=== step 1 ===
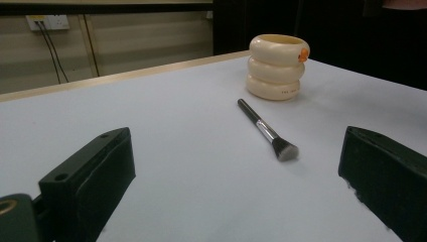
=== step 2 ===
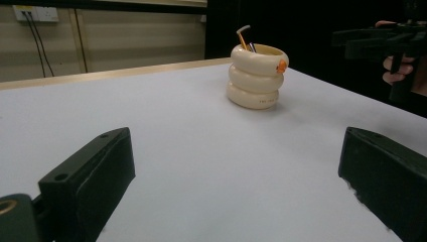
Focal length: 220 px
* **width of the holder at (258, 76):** 9.8 cm
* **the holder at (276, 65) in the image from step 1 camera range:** 35.9 cm
